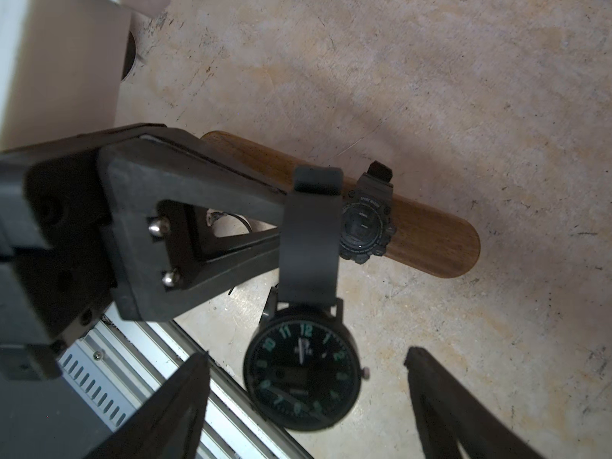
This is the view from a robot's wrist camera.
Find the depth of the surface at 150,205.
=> 8.6 centimeters
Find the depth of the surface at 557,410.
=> 26.7 centimeters
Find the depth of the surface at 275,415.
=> 9.0 centimeters
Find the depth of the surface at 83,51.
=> 8.6 centimeters
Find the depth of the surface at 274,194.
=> 10.1 centimeters
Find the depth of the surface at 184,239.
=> 10.6 centimeters
